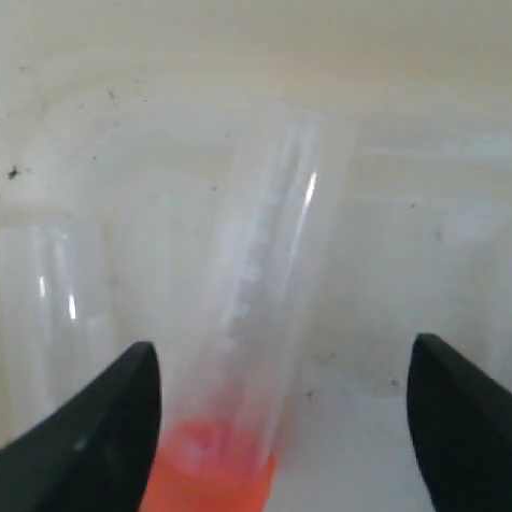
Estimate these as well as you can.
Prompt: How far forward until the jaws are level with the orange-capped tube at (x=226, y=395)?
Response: It's 1.9 cm.

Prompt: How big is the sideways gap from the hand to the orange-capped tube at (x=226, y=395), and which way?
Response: It's 1.5 cm to the left.

